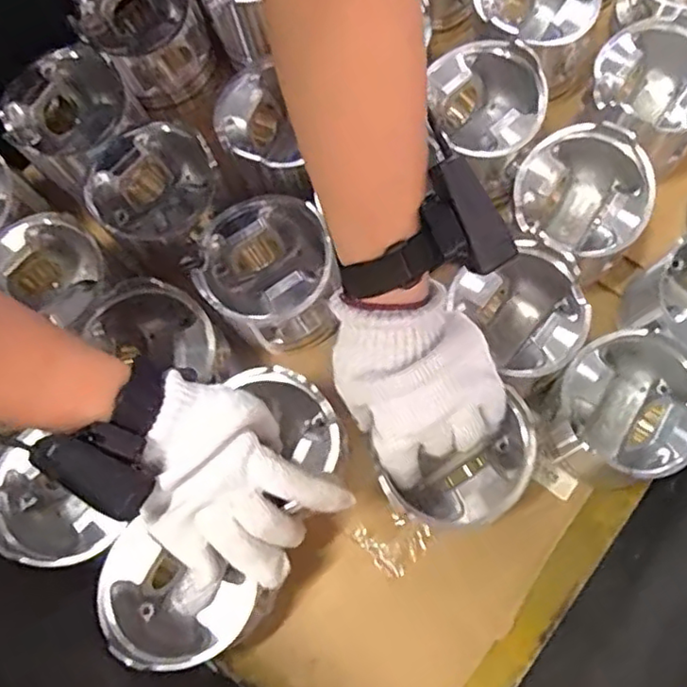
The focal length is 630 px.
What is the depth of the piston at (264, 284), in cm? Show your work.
Opposite edges: (272, 195), (273, 354)
True size: about 14.0 cm
Apparent size = sqrt((273 - 272)^2 + (354 - 195)^2) = 159 px
Depth = focal length * true size / apparent size = 630 * 14.0 / 159 = 55.5 cm
